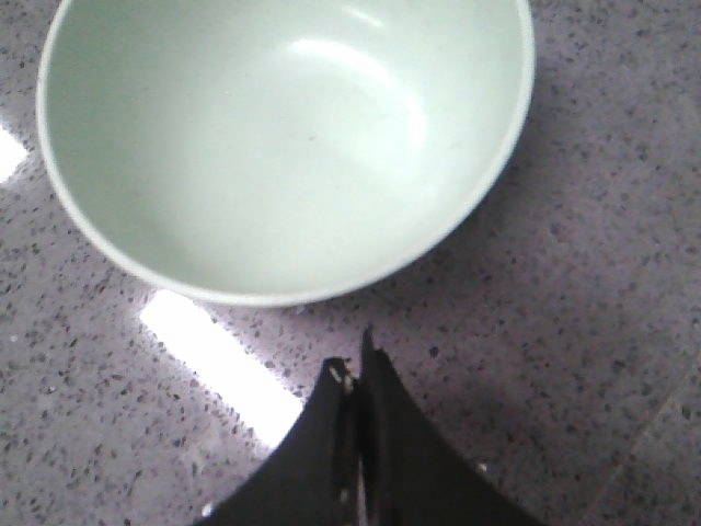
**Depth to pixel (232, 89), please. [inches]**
The depth is 7.7 in.

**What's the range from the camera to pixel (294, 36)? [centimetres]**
19.7 cm or so.

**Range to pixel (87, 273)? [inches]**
Maybe 7.6 in.

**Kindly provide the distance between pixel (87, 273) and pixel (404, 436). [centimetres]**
Around 15.3 cm, point to point.

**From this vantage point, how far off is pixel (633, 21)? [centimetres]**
The camera is 19.8 cm from pixel (633, 21).

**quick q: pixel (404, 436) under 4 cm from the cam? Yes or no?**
no

